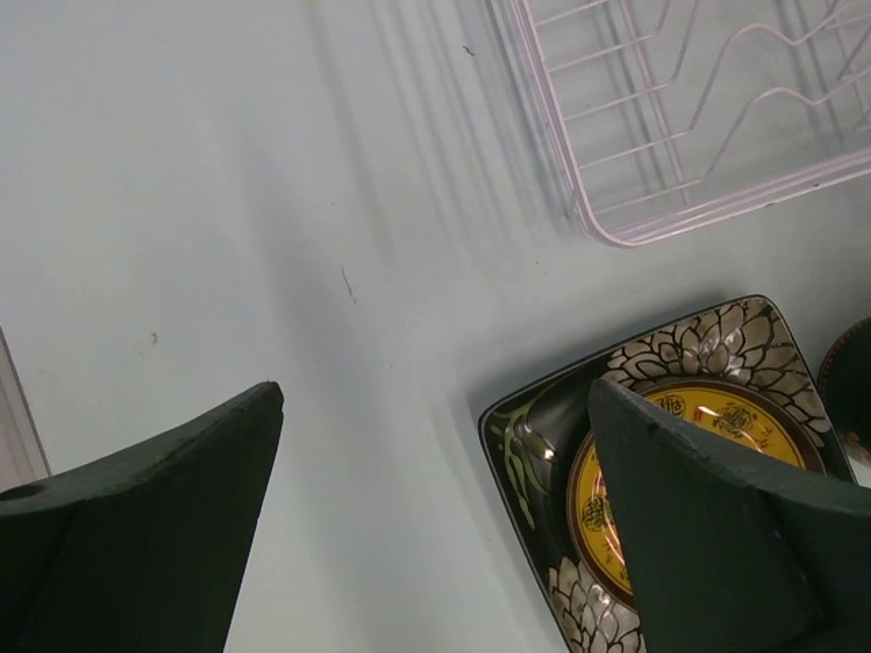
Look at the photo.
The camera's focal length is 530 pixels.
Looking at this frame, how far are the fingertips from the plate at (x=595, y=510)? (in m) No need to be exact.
0.22 m
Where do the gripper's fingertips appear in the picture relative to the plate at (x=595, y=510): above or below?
Above
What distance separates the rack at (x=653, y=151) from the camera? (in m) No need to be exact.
0.34 m
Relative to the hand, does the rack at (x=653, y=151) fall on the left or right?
Right
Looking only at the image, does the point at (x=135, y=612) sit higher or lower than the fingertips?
Lower
